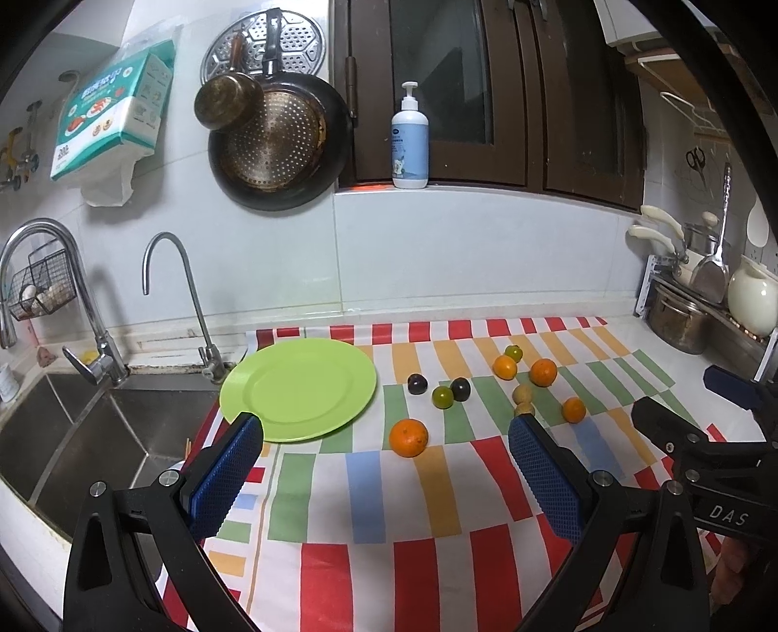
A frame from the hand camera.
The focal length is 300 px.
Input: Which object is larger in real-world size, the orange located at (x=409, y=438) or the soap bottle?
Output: the soap bottle
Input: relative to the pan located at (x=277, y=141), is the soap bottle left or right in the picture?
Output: right
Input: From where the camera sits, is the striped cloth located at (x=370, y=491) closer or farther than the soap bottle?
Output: closer
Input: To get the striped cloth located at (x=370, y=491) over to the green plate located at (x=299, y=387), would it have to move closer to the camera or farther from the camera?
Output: farther
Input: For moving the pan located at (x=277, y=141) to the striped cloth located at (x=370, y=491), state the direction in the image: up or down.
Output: down
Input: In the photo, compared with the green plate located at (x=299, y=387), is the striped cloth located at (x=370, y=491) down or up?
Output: down
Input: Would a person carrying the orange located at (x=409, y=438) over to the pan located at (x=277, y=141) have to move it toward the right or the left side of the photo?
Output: left
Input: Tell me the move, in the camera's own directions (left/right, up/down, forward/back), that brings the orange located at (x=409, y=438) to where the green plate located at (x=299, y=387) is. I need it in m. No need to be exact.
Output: 0.14 m left, 0.03 m up, 0.11 m forward
